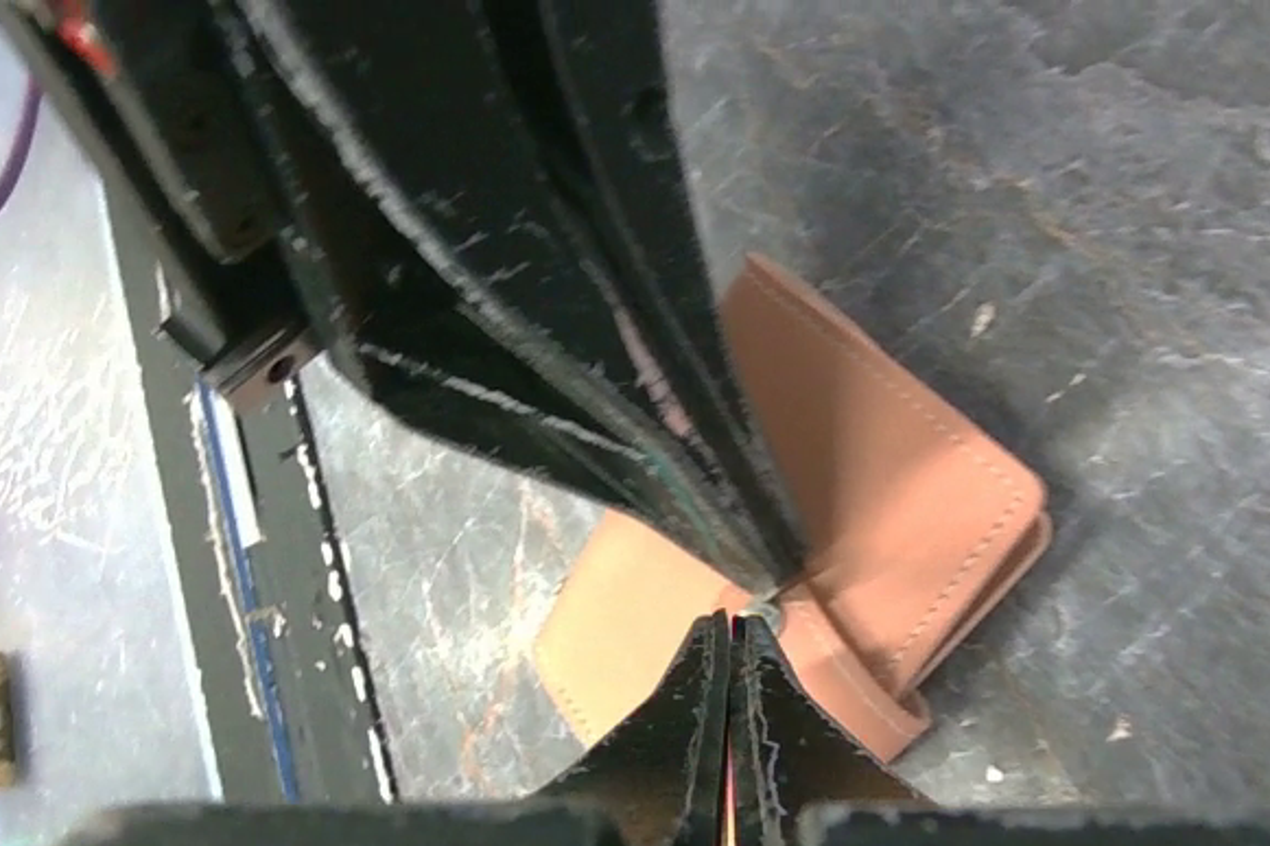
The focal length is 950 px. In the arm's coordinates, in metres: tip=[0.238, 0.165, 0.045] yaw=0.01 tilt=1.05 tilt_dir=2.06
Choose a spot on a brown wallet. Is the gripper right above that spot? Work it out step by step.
Brown wallet: at (921, 501)
Spot straight below the gripper: (862, 614)
Gap right in the picture ≈ 0.019 m
Gap up in the picture ≈ 0.021 m
Picture right, in the arm's axes = (cos(yaw), sin(yaw)) = (cos(0.01), sin(0.01)) = (1.000, 0.010)
Picture up, in the arm's axes = (-sin(yaw), cos(yaw)) = (-0.010, 1.000)
Move = gap right · picture right + gap up · picture up = 0.019 · (1.000, 0.010) + 0.021 · (-0.010, 1.000) = (0.019, 0.021) m
Goal = tip + move = (0.238, 0.165) + (0.019, 0.021) = (0.257, 0.186) m
Length of the move = √(0.019² + 0.021²) = 0.028 m
Lined up (within 0.02 m)? 0.028 ≥ 0.02, so no
